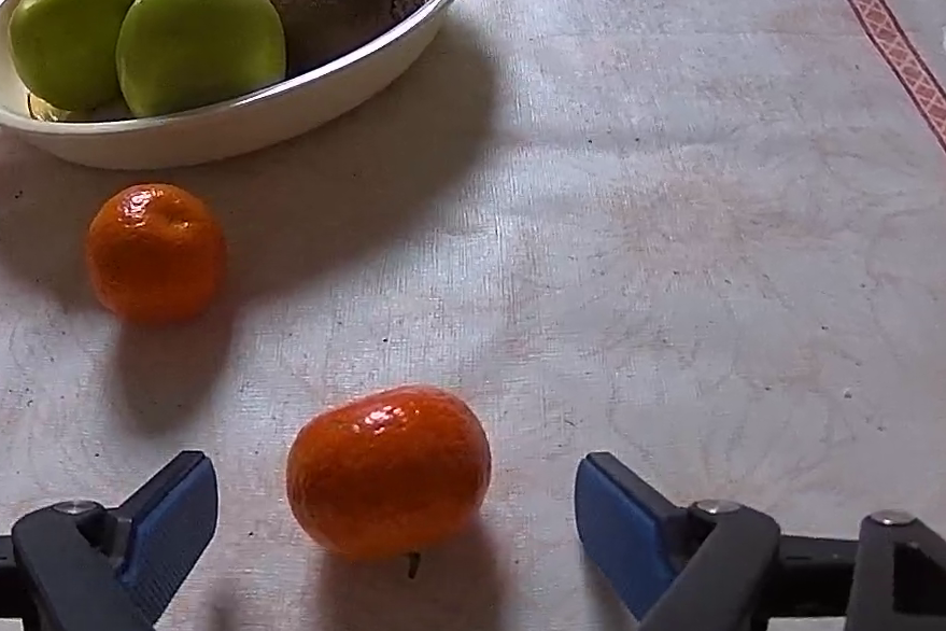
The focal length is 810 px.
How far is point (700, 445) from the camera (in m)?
0.170
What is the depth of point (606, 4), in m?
0.300
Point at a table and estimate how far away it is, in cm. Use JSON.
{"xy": [754, 218], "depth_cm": 21.4}
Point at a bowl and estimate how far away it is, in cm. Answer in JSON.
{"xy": [206, 131], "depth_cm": 22.6}
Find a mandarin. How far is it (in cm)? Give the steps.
Position in the image: (389, 471)
Edge pixels: (289, 507), (489, 446)
Span in the image = √((489 − 289)² + (507 − 446)²) = 209 px
Real span ≈ 4.0 cm
Depth = focal length × real span ÷ span in the image = 810 × 4.0 ÷ 209 = 15.5 cm
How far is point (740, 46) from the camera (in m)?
0.272
